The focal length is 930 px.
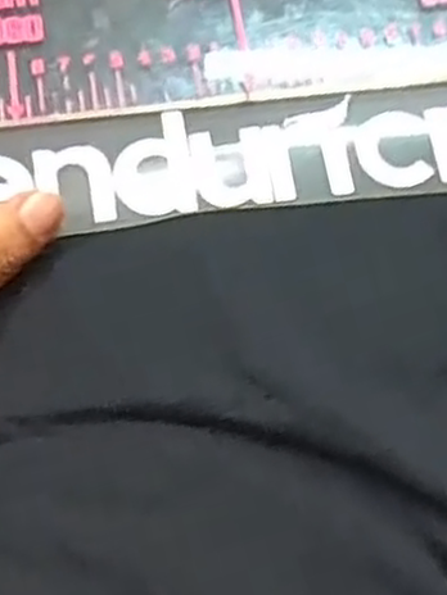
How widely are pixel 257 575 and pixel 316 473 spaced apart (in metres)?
0.04

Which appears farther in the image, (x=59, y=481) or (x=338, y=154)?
(x=338, y=154)

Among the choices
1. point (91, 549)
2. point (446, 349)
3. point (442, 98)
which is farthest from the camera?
point (442, 98)

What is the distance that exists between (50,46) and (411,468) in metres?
0.21

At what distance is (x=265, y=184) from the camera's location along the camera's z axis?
0.34m

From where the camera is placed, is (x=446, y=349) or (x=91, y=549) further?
(x=446, y=349)

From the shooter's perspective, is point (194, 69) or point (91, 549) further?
point (194, 69)

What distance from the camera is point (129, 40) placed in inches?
14.27

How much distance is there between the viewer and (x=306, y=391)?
0.31m

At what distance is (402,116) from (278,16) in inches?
2.52

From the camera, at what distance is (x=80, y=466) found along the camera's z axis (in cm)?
30.2

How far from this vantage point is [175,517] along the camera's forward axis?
297 millimetres

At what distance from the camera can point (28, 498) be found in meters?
0.30

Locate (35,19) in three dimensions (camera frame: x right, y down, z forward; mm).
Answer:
(-73, -108, 362)

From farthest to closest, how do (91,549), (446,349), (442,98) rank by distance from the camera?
(442,98) → (446,349) → (91,549)

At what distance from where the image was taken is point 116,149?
34.7 centimetres

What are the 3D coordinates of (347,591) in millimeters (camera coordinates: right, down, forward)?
(39, 92, 289)

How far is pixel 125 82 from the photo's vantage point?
0.36 m

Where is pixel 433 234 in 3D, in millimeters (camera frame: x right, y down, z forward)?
(78, -24, 347)

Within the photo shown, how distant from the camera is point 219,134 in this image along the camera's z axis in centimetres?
35.2

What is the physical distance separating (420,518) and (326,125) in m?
0.15

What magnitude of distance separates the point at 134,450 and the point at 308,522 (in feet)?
0.20
